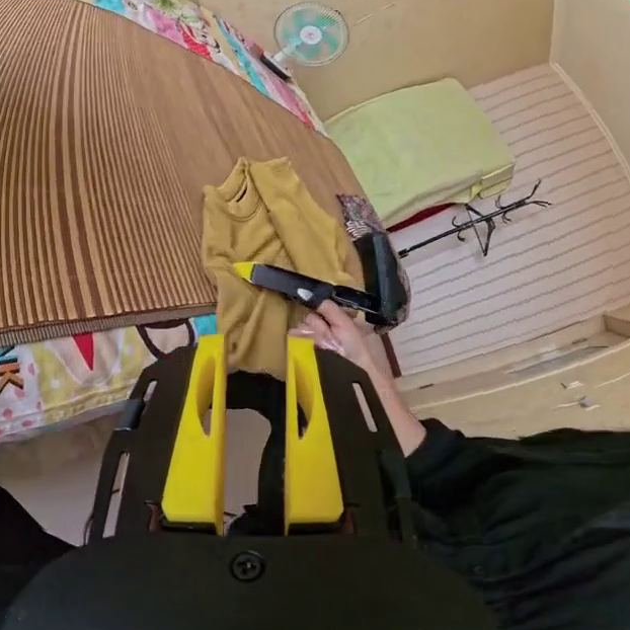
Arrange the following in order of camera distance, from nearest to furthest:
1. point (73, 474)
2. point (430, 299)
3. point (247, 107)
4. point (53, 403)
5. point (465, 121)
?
point (53, 403) < point (73, 474) < point (247, 107) < point (465, 121) < point (430, 299)

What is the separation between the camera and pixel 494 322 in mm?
2451

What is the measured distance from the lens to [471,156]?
1973mm

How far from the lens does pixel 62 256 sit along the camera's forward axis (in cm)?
20.2

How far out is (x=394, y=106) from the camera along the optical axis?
6.797 feet

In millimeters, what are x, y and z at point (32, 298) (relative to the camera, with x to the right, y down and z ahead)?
(-234, -22, 166)

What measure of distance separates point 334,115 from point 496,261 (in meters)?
1.878

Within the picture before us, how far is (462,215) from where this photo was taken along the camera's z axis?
231.2 cm

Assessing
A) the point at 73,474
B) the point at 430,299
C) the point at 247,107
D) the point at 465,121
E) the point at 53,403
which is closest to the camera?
the point at 53,403

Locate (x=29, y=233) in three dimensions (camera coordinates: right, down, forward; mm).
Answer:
(-259, -87, 177)

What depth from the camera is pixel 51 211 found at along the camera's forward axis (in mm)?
202

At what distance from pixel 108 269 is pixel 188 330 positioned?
11.4 cm

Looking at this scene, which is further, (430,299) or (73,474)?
(430,299)

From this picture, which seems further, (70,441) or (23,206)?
(70,441)

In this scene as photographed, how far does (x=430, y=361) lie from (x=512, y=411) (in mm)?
1514

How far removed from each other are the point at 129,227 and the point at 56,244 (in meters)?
0.094

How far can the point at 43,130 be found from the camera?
20.7 cm

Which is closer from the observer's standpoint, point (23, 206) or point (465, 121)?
point (23, 206)

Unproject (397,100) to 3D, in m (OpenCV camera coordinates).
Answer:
(0.767, -1.802, 2.056)

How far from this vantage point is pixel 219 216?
0.433m

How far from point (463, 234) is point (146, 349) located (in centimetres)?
265.5

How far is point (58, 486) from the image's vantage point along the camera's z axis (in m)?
0.490

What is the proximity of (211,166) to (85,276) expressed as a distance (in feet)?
1.180
